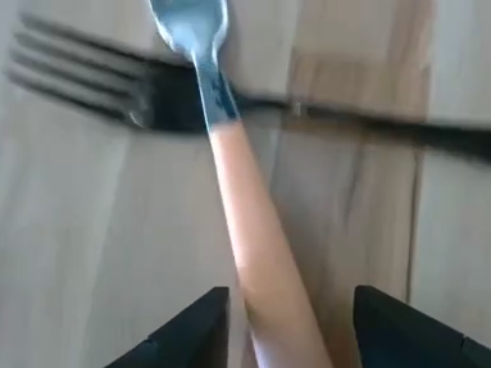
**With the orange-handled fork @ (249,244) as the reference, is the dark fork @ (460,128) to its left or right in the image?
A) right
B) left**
A

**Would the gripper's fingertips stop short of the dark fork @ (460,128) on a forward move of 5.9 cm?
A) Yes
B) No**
B

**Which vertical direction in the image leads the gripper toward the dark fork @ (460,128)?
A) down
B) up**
B

